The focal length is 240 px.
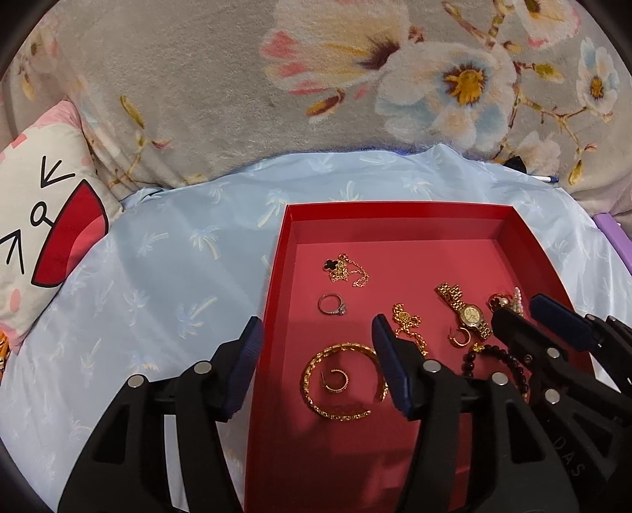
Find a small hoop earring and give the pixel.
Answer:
(336,381)

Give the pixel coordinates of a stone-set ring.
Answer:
(333, 305)

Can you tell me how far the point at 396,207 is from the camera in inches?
8.27

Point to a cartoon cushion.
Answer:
(44, 205)

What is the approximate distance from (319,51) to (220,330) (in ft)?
1.026

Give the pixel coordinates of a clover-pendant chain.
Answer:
[345, 268]

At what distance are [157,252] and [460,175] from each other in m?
0.388

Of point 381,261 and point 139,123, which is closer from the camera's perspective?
point 381,261

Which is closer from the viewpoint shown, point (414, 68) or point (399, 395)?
point (399, 395)

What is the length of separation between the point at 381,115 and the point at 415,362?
0.311 meters

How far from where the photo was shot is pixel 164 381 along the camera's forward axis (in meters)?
0.068

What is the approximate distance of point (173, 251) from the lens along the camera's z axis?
243mm

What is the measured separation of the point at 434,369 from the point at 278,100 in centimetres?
32.4

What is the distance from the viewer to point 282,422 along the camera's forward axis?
0.438 feet

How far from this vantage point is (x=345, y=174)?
295 mm

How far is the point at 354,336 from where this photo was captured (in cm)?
17.5

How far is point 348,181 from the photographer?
0.923 feet

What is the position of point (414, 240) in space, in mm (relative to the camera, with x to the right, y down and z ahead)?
(101, -16, 234)

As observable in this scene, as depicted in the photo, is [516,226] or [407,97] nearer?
[516,226]

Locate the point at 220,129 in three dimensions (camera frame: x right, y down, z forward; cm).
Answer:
(-13.7, -18.1, 29.5)

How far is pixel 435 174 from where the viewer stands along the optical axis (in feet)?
0.907
